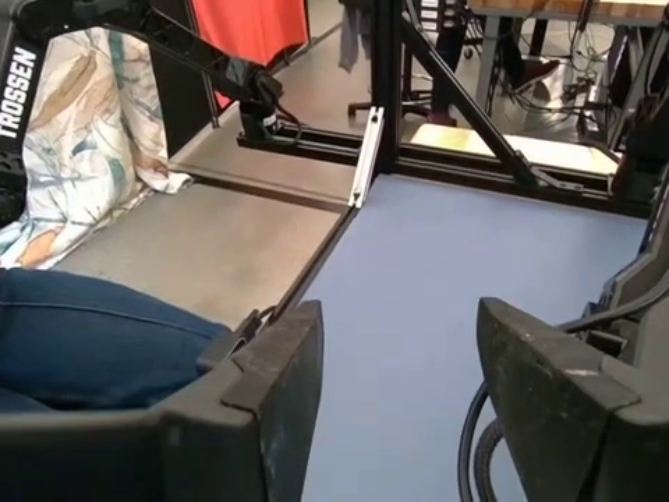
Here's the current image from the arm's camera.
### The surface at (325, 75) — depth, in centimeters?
335.1 cm.

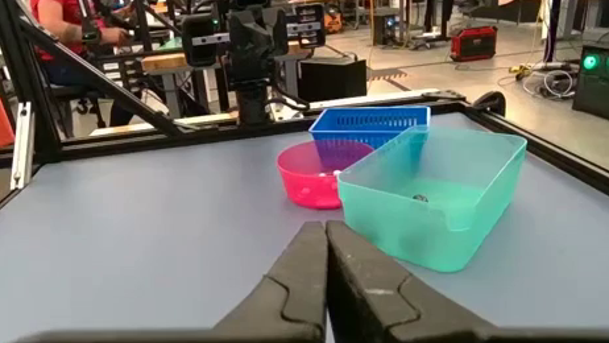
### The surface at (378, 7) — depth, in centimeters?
526.7 cm.

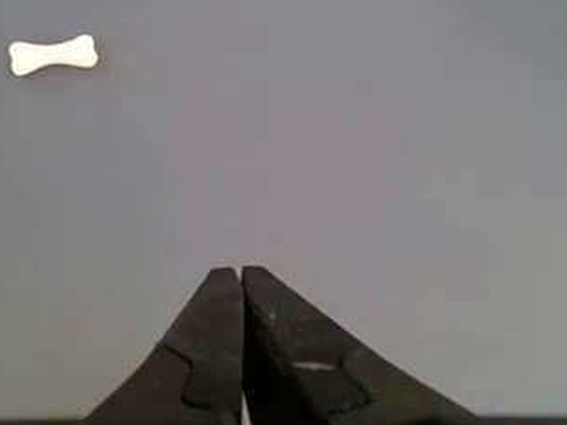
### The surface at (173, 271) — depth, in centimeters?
19.3 cm.

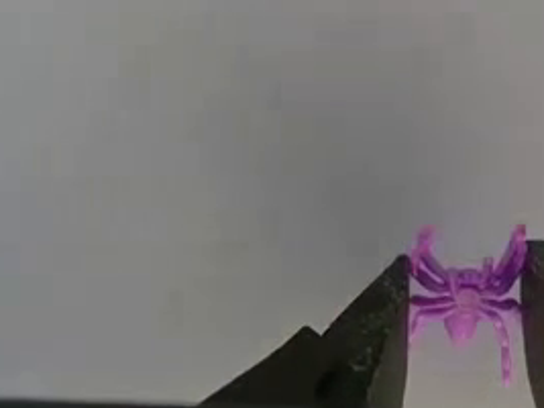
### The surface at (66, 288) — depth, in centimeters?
12.0 cm.

